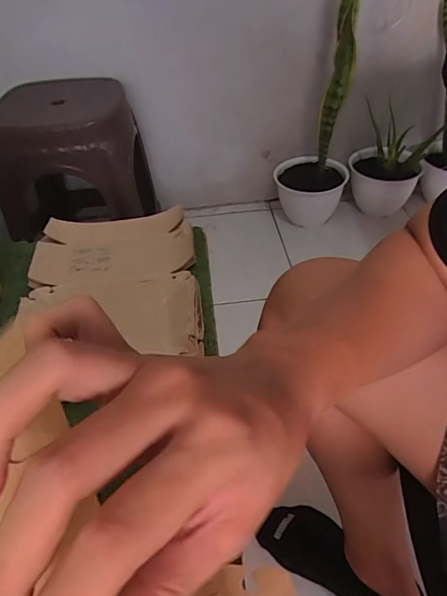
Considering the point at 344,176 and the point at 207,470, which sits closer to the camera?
the point at 207,470

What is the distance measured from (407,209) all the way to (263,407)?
134.4 cm

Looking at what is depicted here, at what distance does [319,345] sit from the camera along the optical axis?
26.1 centimetres

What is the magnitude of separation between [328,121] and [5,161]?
801 millimetres

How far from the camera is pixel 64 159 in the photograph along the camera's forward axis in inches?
37.39

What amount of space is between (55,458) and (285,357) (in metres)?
0.140

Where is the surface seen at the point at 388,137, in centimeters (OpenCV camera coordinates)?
(46.2, -44.8, 128.1)

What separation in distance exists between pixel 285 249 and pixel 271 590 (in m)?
1.264

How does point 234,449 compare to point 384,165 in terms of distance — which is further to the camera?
point 384,165

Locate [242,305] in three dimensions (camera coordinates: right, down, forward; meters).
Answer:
(0.049, 0.019, 1.189)

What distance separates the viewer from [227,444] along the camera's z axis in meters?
0.156

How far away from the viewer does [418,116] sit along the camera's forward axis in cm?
128.0

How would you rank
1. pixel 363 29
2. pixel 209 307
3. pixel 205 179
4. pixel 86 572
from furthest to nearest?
pixel 205 179, pixel 363 29, pixel 209 307, pixel 86 572

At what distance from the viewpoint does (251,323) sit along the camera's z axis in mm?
1198

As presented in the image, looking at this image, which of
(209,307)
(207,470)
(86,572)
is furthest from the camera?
(209,307)

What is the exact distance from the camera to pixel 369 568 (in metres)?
0.608

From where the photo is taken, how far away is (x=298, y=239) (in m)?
1.428

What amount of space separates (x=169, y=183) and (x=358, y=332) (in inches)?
45.02

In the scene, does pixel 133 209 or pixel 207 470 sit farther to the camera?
pixel 133 209

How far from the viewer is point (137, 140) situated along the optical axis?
1146mm

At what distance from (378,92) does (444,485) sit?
105.1 centimetres

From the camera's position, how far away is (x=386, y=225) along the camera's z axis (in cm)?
139.2

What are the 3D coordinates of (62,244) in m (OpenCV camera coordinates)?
(-0.228, -0.075, 0.651)
